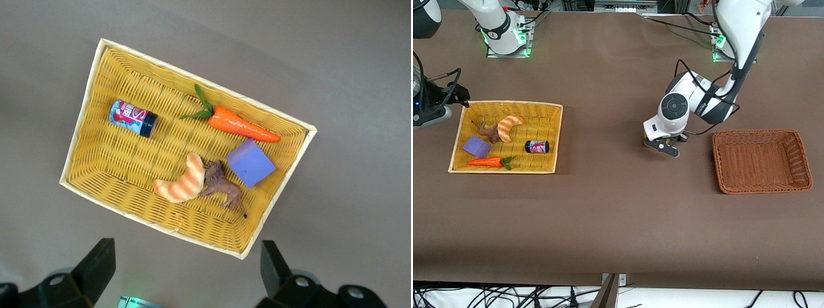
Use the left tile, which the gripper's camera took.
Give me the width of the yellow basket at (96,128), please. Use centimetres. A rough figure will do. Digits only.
38
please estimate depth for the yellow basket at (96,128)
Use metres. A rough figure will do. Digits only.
0.47
